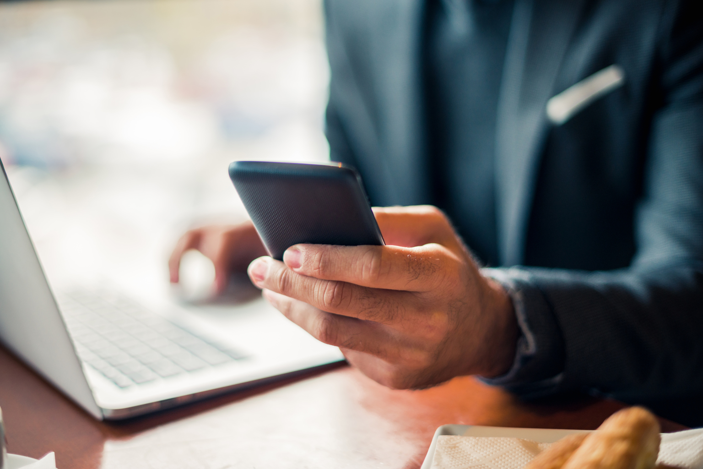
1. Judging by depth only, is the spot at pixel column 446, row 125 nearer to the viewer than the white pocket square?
No.
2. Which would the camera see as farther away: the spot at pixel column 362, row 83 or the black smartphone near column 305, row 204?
The spot at pixel column 362, row 83.
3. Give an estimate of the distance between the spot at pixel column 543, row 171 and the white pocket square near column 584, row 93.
8.5 centimetres.
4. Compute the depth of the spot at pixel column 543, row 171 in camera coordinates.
58.8 centimetres.
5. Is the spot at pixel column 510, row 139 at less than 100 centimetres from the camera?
Yes.
